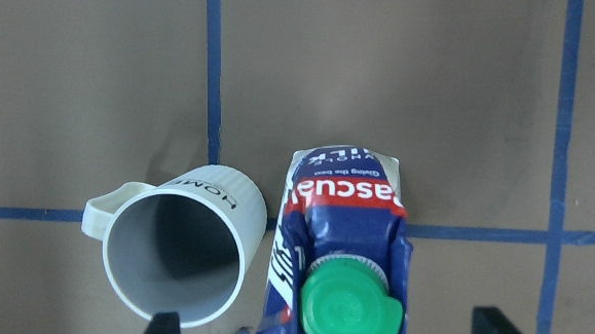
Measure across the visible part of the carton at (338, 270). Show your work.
Actual size: about 5.3 cm
Endpoints: (268, 269), (407, 271)
Size in pixels = sqrt((407 - 268)^2 + (271 - 269)^2) = 139 px
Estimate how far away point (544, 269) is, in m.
0.340
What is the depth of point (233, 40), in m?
0.345
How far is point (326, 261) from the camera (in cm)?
17.2
